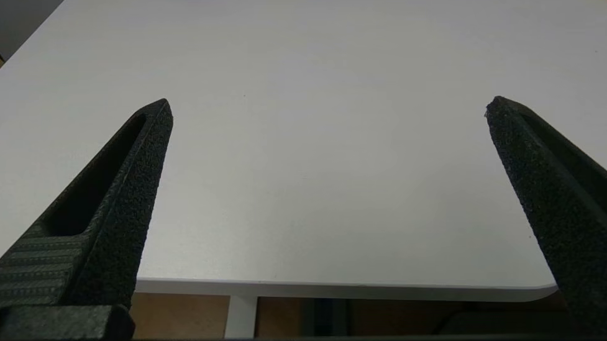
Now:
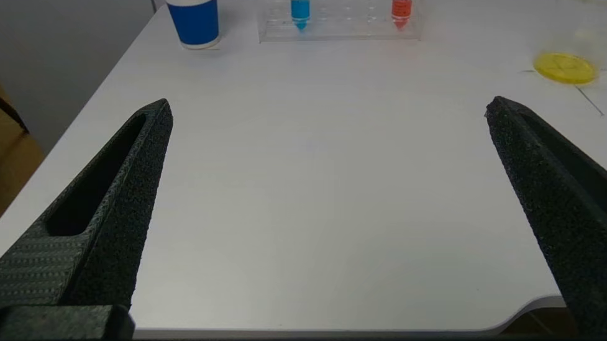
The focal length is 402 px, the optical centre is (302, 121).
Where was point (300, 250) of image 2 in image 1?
[303, 186]
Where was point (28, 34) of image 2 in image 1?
out of view
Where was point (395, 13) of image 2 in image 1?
out of view
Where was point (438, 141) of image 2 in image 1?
[472, 64]
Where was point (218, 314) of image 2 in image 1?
[197, 263]
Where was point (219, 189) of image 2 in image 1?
[203, 114]
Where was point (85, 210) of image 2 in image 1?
on the gripper
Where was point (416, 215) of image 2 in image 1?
[448, 148]
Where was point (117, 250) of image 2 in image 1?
on the gripper
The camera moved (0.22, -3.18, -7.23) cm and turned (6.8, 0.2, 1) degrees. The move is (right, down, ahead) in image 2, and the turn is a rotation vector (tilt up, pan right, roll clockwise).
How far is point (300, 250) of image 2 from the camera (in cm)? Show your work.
Match in image 1: (303, 186)
Lens distortion: small
With the camera's turn undone = (303, 186) rotated by (-6.8, -0.2, -1) degrees = (303, 236)
Disparity in y = 236 - 250 = -14 px
Pixels from centre = 236 - 121 = 115 px
Depth = (focal length × move down - pixels from centre × move ahead) / disparity = (402 × (-3.18) - 115 × (-7.23)) / (-14) = (-1278.36 - (-831.45)) / (-14) = -446.91 / (-14) = 31.9 cm
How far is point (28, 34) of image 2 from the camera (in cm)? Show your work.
Match in image 1: out of view, so can't triangulate
Depth by eye ≈ 84.9 cm
